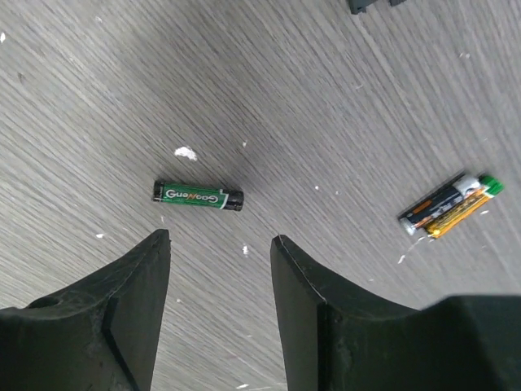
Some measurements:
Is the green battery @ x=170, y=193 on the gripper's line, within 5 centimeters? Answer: Yes
